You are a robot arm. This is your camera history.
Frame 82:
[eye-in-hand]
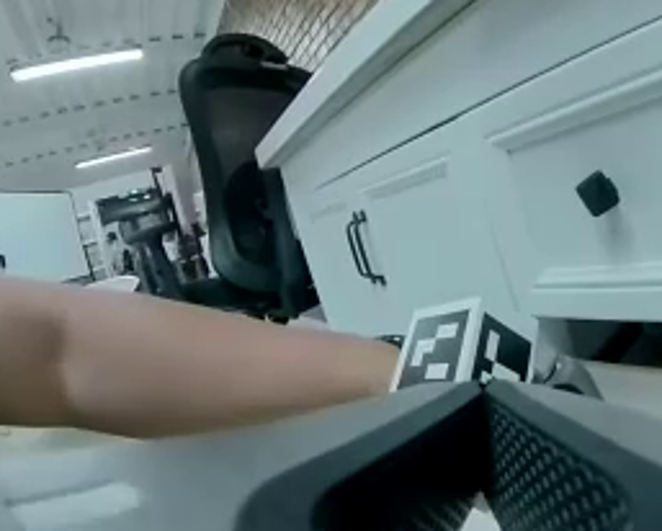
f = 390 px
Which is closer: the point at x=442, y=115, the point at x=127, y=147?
Of the point at x=442, y=115 and the point at x=127, y=147, the camera is closer to the point at x=442, y=115.

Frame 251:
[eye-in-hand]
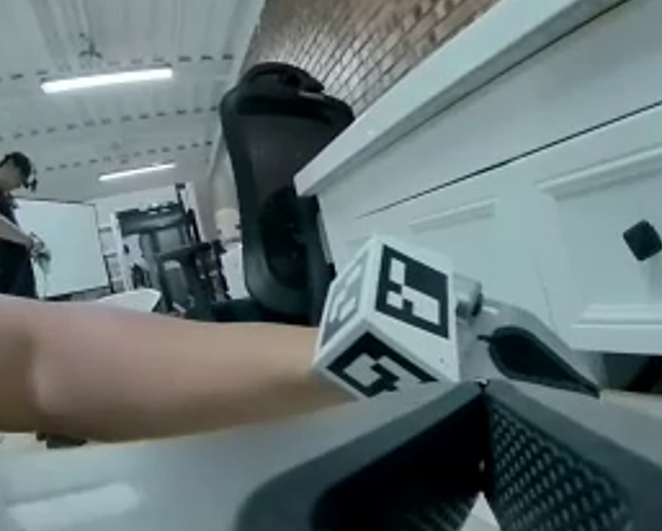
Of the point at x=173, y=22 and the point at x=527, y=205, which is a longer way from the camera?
Looking at the point at x=173, y=22 and the point at x=527, y=205, the one further back is the point at x=173, y=22.

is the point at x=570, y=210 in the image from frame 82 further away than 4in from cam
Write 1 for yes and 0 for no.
1

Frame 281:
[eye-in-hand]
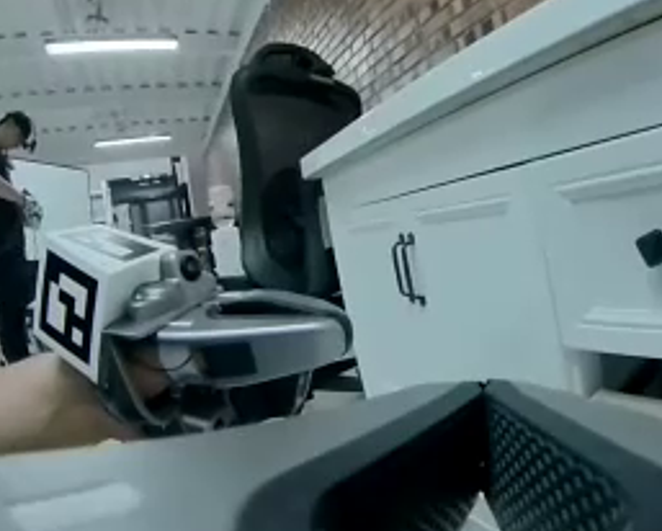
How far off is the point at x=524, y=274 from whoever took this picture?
The camera sees the point at x=524, y=274 at a depth of 16.9in.

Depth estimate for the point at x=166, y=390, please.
Along the camera's viewing axis, the point at x=166, y=390 is 10.1in out.

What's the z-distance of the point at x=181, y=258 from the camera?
The distance between the lens and the point at x=181, y=258 is 11.2in.

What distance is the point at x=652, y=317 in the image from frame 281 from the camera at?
The camera is separated from the point at x=652, y=317 in the image from frame 281 by 11.0in.

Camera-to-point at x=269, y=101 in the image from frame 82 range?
In camera coordinates, the point at x=269, y=101 in the image from frame 82 has a depth of 44.9in.

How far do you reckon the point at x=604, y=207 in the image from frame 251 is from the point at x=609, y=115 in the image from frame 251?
The point at x=604, y=207 in the image from frame 251 and the point at x=609, y=115 in the image from frame 251 are 3.4in apart.

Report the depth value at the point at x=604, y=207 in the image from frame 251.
The point at x=604, y=207 in the image from frame 251 sits 11.1in from the camera.

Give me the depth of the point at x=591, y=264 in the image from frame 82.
The point at x=591, y=264 in the image from frame 82 has a depth from the camera of 10.8in.

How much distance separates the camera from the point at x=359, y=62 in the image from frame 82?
As far as I can tell, the point at x=359, y=62 in the image from frame 82 is 16.9in from the camera.

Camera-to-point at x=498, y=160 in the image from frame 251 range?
Looking through the camera, the point at x=498, y=160 in the image from frame 251 is about 15.6in away.

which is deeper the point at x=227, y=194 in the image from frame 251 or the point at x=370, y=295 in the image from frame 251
Of the pair the point at x=227, y=194 in the image from frame 251 and the point at x=370, y=295 in the image from frame 251, the one farther out is the point at x=227, y=194 in the image from frame 251.

